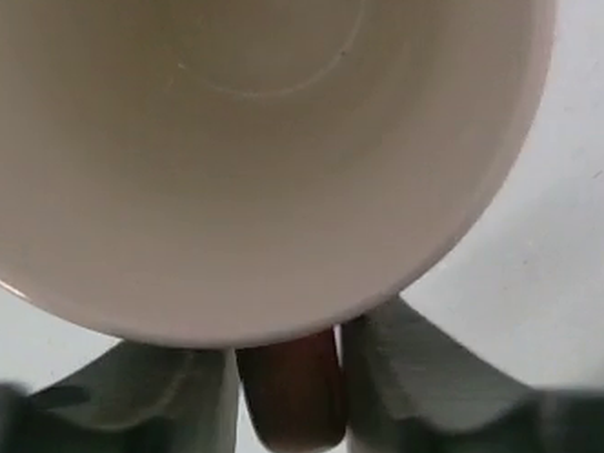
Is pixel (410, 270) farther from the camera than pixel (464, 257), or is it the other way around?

Pixel (464, 257).

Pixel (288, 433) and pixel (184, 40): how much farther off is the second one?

2.0 centimetres.

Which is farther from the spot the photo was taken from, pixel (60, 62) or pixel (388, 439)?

Pixel (60, 62).

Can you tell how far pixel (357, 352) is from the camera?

9.8 centimetres.

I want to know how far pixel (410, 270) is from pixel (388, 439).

2.5 centimetres.

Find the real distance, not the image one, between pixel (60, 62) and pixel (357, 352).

5.8 centimetres.

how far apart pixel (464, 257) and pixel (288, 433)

10.1 centimetres.

